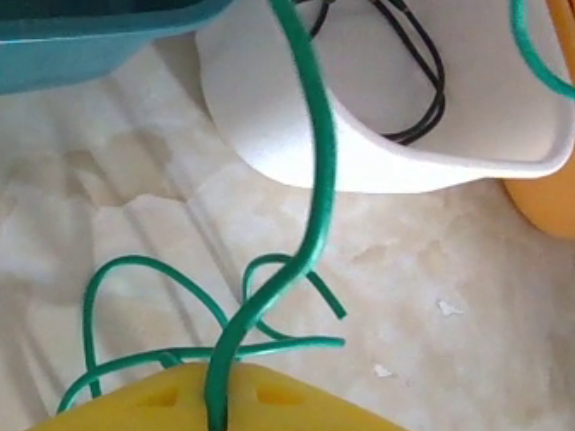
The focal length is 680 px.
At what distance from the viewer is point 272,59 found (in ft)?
0.674

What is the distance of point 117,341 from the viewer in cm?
20.7

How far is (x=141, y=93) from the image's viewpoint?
23.7cm

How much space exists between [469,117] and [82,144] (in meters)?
0.192

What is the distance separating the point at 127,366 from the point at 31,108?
0.087 metres

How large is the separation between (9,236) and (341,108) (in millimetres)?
105

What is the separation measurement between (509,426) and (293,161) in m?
0.163

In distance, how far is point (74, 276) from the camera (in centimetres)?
20.3

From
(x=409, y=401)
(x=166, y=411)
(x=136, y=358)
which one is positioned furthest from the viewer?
(x=409, y=401)

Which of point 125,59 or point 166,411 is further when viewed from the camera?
point 125,59

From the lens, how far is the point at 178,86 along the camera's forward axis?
24.9 cm

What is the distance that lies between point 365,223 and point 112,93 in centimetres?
12.2

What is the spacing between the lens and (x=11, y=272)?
19.1 centimetres

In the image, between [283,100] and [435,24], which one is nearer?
[283,100]

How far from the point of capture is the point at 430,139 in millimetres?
333

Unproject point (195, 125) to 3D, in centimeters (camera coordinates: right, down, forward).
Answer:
(-3.4, -3.4, 24.9)

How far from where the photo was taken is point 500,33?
32.0cm

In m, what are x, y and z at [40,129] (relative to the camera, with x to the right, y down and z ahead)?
(-0.079, -0.028, 0.208)

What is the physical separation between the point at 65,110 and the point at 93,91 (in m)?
0.013

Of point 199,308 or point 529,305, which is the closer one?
point 199,308

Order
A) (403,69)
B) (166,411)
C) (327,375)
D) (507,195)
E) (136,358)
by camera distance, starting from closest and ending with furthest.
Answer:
(166,411) < (136,358) < (327,375) < (403,69) < (507,195)

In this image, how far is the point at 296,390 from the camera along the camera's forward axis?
8.4 cm

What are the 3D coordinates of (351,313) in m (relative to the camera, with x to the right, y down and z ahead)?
(0.024, 0.038, 0.273)
